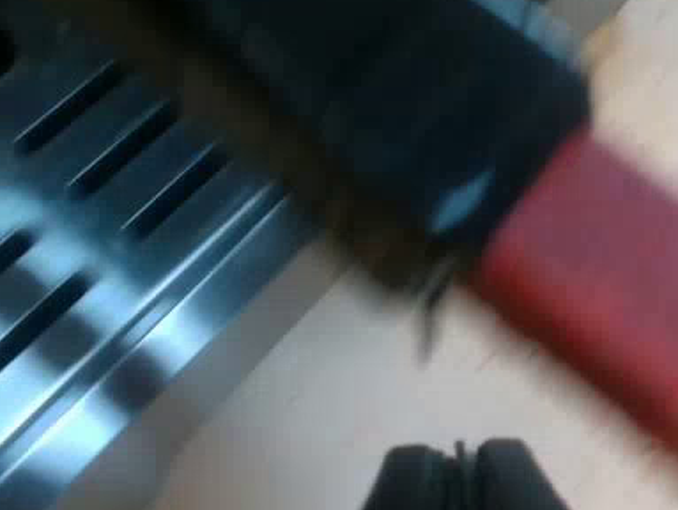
Relative to the camera, the spot at column 52, row 62 sits at a depth of 25 centimetres.
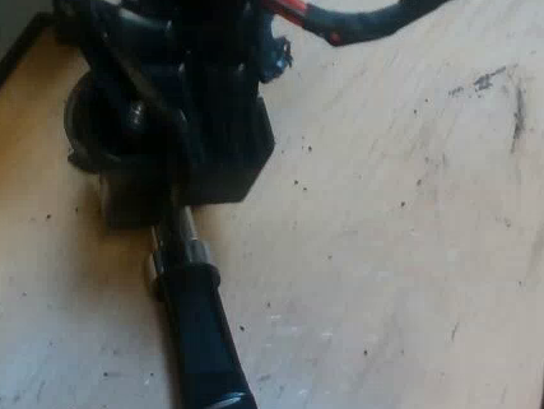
Relative to the camera, the dark handle located at column 208, row 345 sits at a depth of 26 centimetres.
